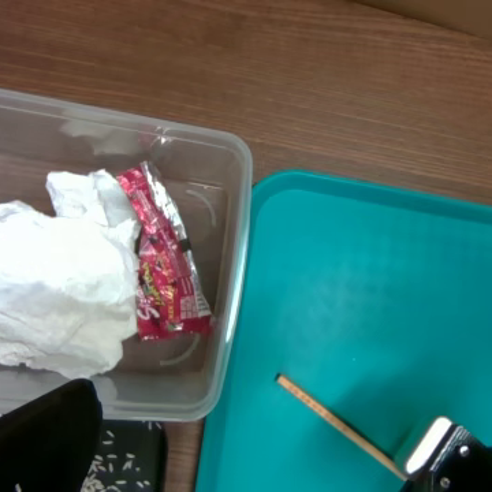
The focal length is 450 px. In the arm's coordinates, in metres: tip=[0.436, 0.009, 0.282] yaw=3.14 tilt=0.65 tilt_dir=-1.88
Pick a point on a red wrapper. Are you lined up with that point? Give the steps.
Red wrapper: at (174, 313)
Going straight down, the gripper lands at: (237, 339)
Gap right in the picture ≈ -0.050 m
Gap up in the picture ≈ 0.021 m
Picture right, in the arm's axes = (cos(yaw), sin(yaw)) = (cos(3.14), sin(3.14)) = (-1.000, 0.002)
Picture up, in the arm's axes = (-sin(yaw), cos(yaw)) = (-0.002, -1.000)
Move = gap right * picture right + gap up * picture up = -0.050 * (-1.000, 0.002) + 0.021 * (-0.002, -1.000) = (0.050, -0.021) m
Target = tip + move = (0.436, 0.009) + (0.050, -0.021) = (0.486, -0.012) m
Distance to move = sqrt(0.050^2 + (-0.021)^2) = 0.054 m
Lined up (within 0.02 m)? 0.054 >= 0.02, so no
